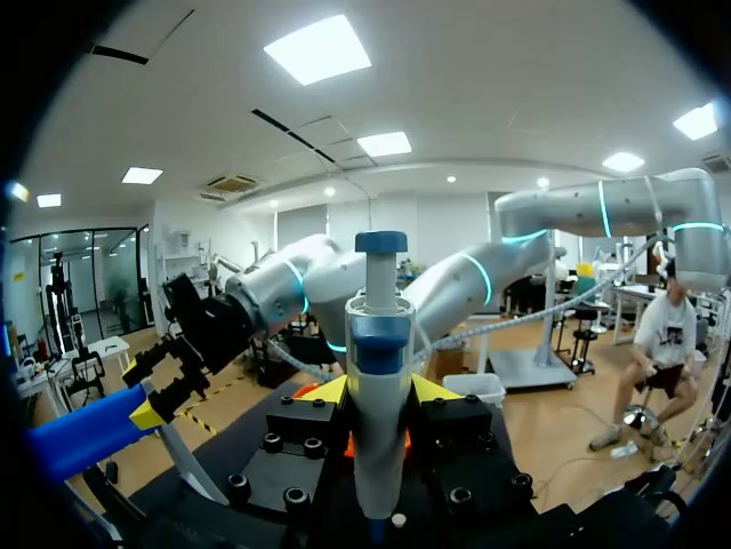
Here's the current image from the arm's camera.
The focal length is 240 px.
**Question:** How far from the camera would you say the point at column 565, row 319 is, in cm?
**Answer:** Estimated at 335.1 cm.

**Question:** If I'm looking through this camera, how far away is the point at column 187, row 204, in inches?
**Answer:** Roughly 140.9 in from the viewpoint.

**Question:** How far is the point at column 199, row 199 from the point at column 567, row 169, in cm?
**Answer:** Somewhere around 674.5 cm.

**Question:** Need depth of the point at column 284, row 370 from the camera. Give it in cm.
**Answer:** Close to 236.5 cm.

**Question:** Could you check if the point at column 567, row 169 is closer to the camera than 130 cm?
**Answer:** No

